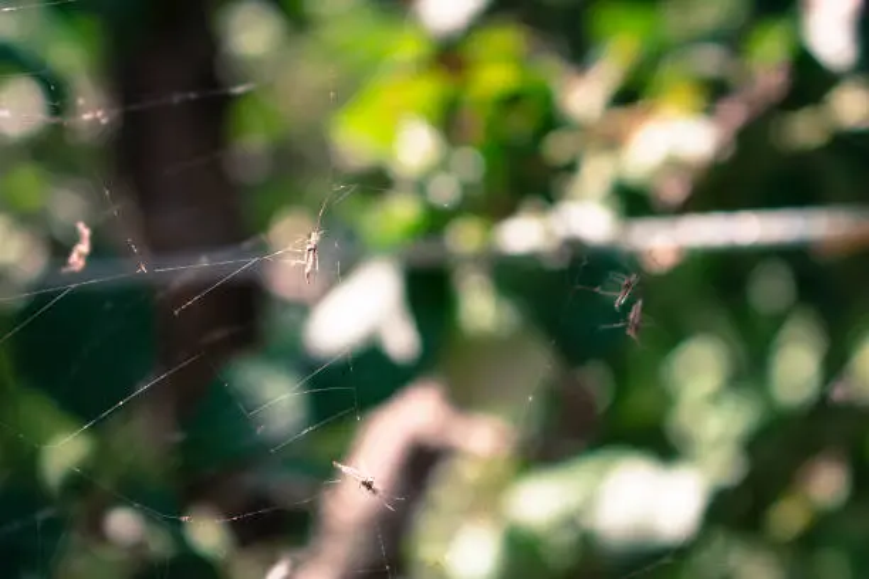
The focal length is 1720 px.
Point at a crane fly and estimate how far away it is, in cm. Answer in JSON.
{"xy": [315, 239], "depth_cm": 25.6}
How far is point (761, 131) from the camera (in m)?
0.350
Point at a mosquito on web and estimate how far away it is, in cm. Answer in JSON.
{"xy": [367, 484], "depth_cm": 24.4}
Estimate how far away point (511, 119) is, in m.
0.327
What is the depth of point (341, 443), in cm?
31.3
